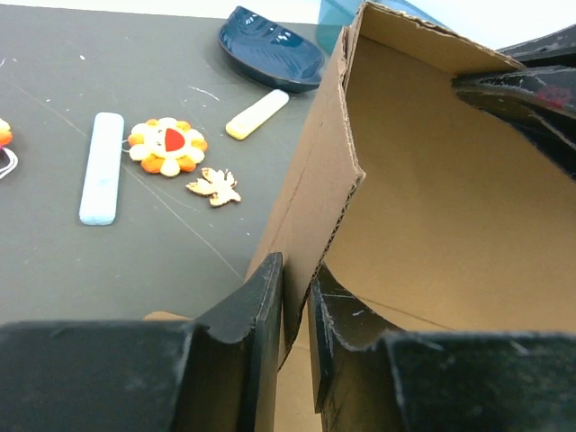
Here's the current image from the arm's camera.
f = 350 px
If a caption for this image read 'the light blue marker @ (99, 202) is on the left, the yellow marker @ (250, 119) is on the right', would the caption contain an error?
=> no
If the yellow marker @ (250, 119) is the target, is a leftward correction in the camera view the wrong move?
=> no
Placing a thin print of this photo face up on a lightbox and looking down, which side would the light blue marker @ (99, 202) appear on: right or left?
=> left
